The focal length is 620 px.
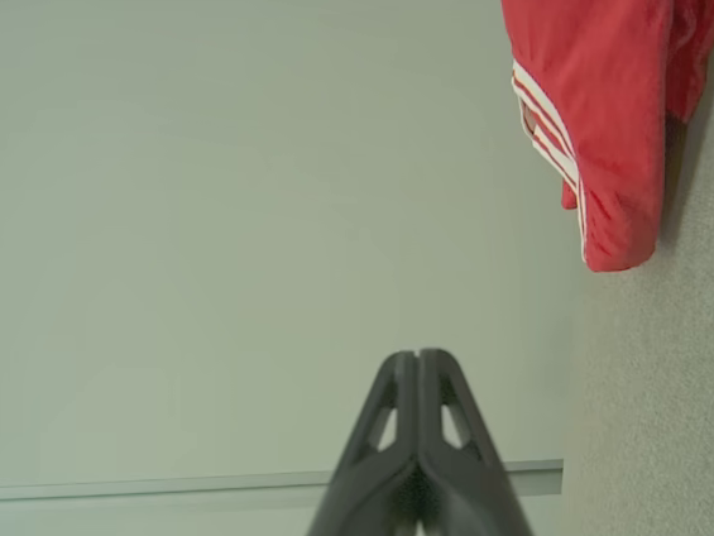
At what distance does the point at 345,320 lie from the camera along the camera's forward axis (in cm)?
76.2

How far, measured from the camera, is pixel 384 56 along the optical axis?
639mm

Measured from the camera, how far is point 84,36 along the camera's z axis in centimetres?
63.1

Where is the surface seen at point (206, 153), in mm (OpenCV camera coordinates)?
(-156, -120, 680)

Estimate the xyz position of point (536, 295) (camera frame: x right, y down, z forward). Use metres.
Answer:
(0.219, 0.032, 0.740)

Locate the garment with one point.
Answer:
(602, 29)

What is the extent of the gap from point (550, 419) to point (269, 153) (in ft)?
1.60

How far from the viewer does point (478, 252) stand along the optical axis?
2.371ft

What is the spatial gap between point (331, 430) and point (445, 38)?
0.50 meters

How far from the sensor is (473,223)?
70.8cm

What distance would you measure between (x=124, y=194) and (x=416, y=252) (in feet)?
1.06

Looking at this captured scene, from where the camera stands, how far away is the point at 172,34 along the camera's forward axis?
0.63m

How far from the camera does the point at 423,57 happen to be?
25.09 inches

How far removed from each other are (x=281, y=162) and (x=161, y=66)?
14.7 centimetres

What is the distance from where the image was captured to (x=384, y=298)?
751 millimetres
